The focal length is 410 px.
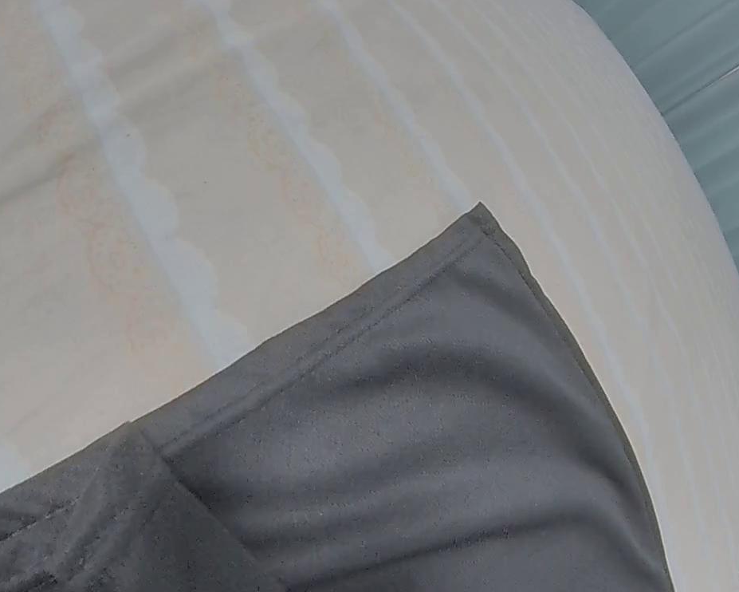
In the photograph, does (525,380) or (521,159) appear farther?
(521,159)

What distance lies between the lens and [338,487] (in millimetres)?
123

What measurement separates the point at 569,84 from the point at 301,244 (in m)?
0.473

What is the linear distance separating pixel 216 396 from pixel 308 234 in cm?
7.5

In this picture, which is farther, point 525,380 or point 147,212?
point 525,380

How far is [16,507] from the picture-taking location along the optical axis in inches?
2.89

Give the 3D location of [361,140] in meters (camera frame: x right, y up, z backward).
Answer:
(-0.003, 0.076, -0.206)

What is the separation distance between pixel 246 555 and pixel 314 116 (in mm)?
187

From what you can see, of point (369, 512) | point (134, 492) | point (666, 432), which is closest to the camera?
point (134, 492)

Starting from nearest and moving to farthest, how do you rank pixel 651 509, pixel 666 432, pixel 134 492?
pixel 134 492 → pixel 651 509 → pixel 666 432

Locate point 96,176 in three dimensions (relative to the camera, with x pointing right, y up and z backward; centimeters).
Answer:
(-9.1, 4.6, -12.7)

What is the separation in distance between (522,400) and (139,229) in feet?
0.569

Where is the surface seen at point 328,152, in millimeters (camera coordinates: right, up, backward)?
(-17, 65, -189)

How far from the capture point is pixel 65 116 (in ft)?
0.424

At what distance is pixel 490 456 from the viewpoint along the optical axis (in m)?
0.163

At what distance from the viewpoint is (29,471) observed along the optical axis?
80 mm

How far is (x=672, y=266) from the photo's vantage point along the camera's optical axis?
441 millimetres

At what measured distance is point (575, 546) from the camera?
17.5 cm

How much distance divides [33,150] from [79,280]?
0.056 m

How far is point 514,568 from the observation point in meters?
0.150

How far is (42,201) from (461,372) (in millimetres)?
169

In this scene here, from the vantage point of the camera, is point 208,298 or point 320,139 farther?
point 320,139

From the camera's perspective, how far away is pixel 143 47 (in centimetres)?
16.2
